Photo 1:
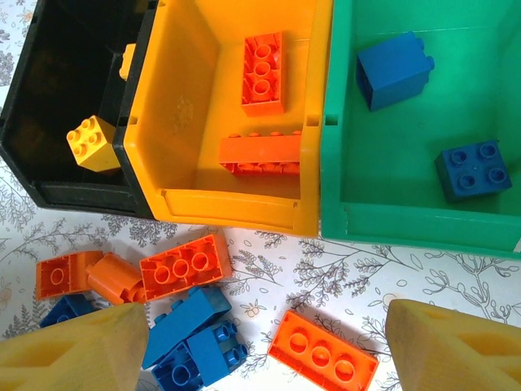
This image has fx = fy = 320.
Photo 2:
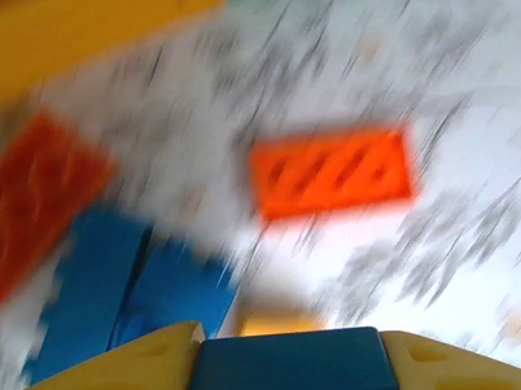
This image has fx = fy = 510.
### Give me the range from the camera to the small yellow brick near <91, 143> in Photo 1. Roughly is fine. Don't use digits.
twenty-five centimetres

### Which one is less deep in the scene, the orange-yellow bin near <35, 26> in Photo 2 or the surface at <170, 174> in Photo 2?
the orange-yellow bin near <35, 26> in Photo 2

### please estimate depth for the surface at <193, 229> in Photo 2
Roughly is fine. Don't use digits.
twenty centimetres

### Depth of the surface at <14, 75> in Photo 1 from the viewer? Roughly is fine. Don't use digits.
twenty-four centimetres

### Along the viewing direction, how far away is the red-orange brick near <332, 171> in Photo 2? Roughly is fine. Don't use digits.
twenty centimetres

